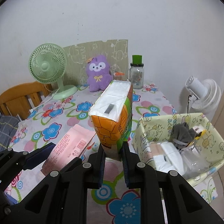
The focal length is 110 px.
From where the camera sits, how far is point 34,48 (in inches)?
19.66

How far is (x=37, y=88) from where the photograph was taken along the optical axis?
64.3 centimetres

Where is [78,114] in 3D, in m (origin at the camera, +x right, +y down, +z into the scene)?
(-0.132, 0.010, 0.408)

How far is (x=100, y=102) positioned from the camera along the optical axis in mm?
81

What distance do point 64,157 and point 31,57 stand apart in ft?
1.729

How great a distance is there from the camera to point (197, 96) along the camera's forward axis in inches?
21.48

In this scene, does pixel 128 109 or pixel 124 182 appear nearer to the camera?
pixel 128 109

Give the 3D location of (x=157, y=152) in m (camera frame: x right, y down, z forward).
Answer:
(0.088, 0.078, 0.182)

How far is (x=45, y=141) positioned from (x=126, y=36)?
0.670 metres

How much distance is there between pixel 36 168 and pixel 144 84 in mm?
671

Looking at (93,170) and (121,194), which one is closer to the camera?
(93,170)

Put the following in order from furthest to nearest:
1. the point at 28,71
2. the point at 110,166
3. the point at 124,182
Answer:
the point at 28,71
the point at 110,166
the point at 124,182

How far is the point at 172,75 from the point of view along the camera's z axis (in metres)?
0.648

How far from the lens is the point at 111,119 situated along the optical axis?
0.218 feet

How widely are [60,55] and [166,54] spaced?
0.631 meters

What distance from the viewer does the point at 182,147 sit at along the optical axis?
0.194 metres

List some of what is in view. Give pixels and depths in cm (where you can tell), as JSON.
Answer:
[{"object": "green lid", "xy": [137, 60], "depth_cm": 48.4}, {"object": "green desk fan", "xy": [47, 66], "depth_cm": 39.9}, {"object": "pink packet", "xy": [70, 146], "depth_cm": 12.6}, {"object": "yellow cartoon-print basket", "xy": [217, 138]}, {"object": "white fan", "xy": [204, 95]}, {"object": "purple plush toy", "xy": [98, 75], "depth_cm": 54.1}]

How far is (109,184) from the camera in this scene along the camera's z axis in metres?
0.190
